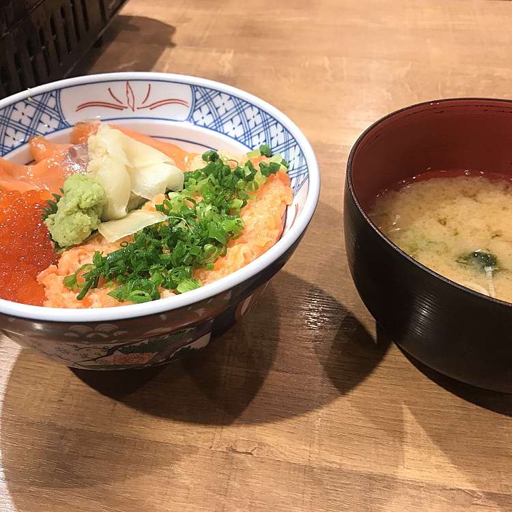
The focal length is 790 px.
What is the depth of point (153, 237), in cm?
32.1
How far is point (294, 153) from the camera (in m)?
0.347
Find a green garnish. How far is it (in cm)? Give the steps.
Location: (179, 234)
Edge pixels: (78, 297), (277, 162)
Size in the image = √((277 - 78)² + (297 - 162)²) = 240 px
Real size ≈ 9.6 cm
Depth = focal length × real size / size in the image = 790 × 9.6 / 240 = 31.6 cm
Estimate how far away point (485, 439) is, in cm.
31.4
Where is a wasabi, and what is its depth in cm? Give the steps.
Location: (77, 211)
Edge pixels: (59, 246), (93, 178)
Size in the image = √((93 - 59)² + (246 - 178)²) = 76 px
Real size ≈ 3.1 cm
Depth = focal length × real size / size in the image = 790 × 3.1 / 76 = 32.2 cm
